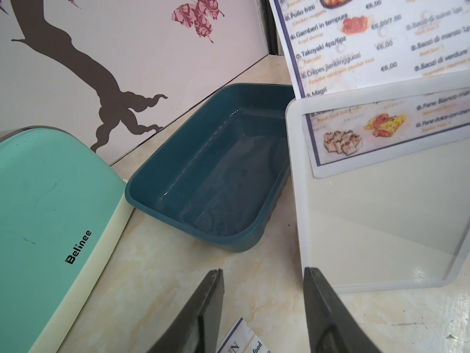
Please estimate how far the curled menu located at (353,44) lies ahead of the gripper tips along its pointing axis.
Approximately 8.1 cm.
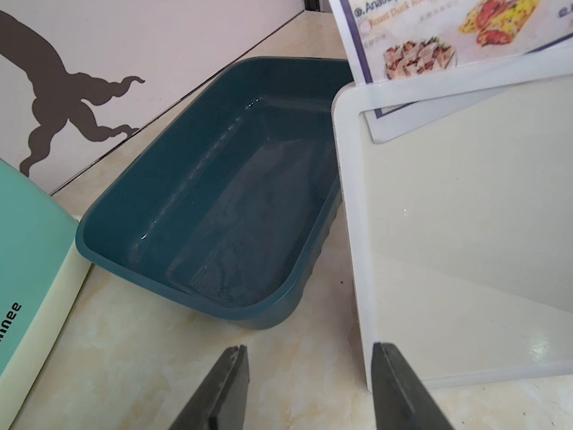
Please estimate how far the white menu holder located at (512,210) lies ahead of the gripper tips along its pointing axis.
Approximately 6.3 cm.
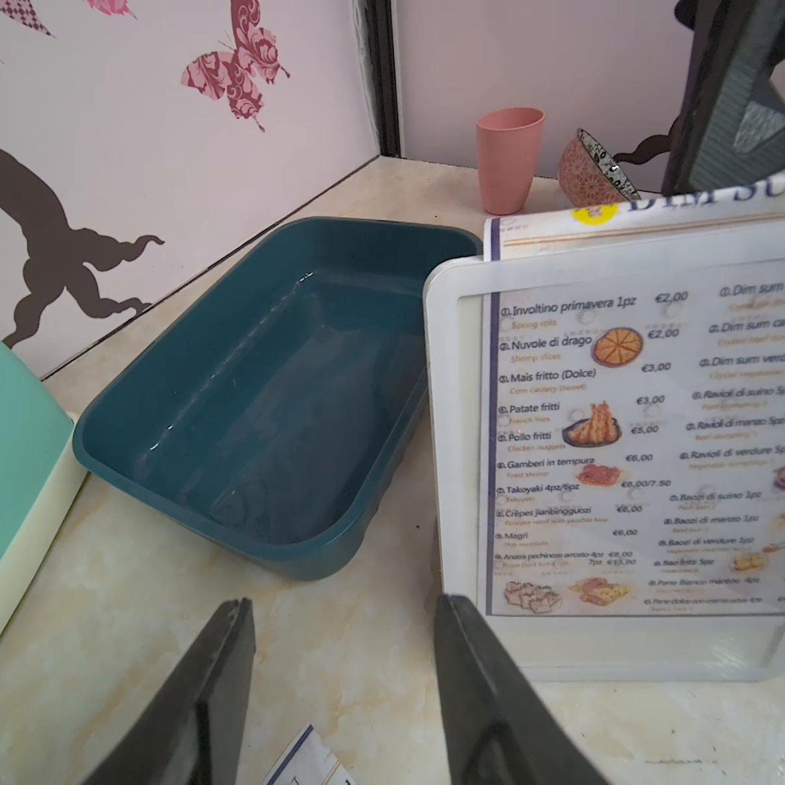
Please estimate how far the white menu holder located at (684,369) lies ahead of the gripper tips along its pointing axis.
Approximately 7.1 cm.
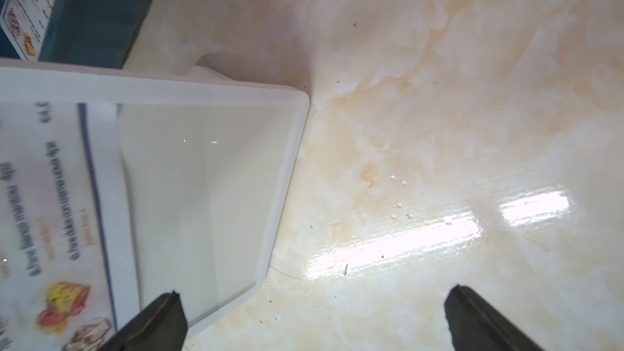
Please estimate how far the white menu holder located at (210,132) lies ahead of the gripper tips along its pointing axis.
Approximately 6.8 cm.
